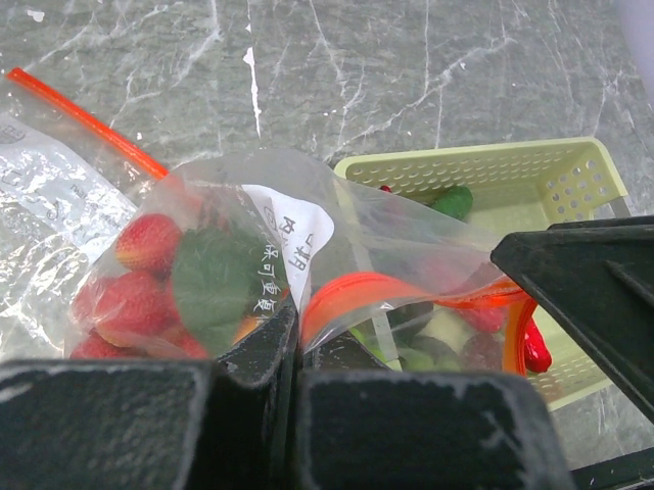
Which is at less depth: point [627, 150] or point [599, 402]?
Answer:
point [599, 402]
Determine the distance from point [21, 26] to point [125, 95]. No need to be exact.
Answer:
4 inches
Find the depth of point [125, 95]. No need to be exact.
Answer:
13 inches
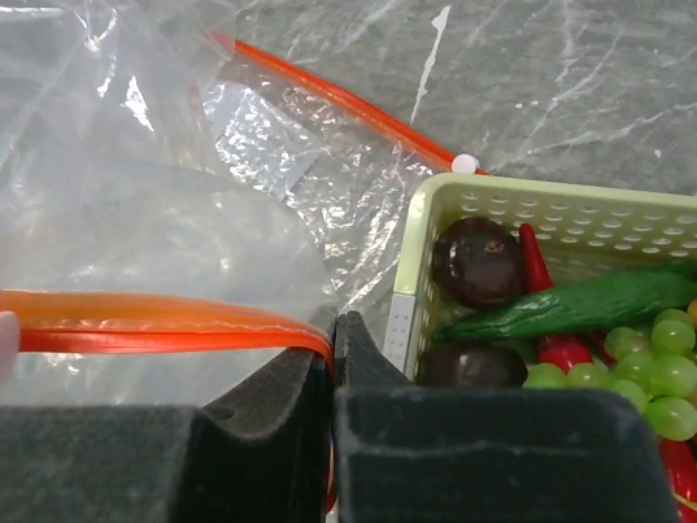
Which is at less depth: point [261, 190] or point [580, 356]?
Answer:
point [580, 356]
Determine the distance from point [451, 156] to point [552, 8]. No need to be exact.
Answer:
5 inches
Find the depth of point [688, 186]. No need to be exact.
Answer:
12 inches
